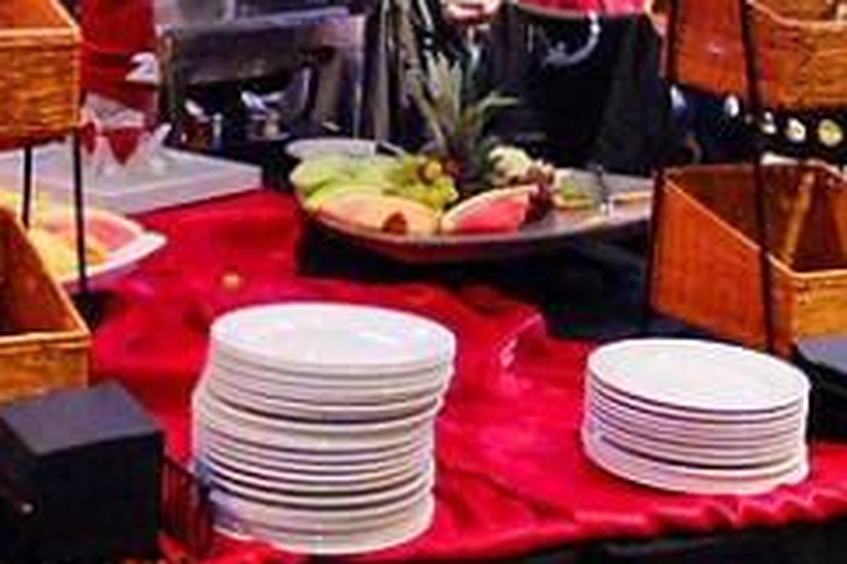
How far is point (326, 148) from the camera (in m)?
3.12
